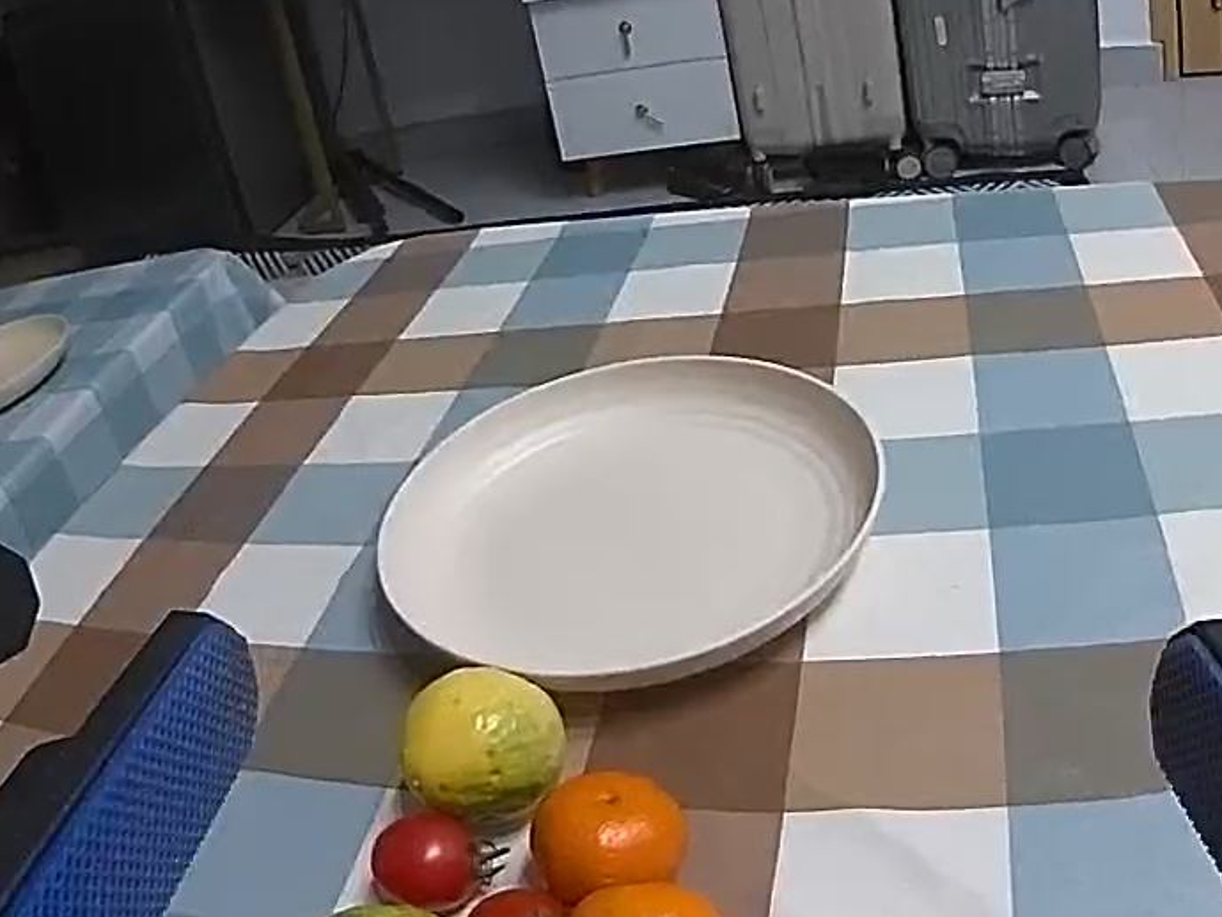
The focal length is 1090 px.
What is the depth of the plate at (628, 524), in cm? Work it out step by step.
Actual size ≈ 19.6 cm
Edges: (382, 586), (881, 462)
Size in pixels = √((881 - 382)² + (586 - 462)²) = 514 px
Distance = focal length · actual size / size in pixels = 1090 · 19.6 / 514 = 41.6 cm
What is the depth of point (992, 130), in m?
1.843
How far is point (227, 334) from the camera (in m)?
1.085
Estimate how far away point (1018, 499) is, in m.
0.409
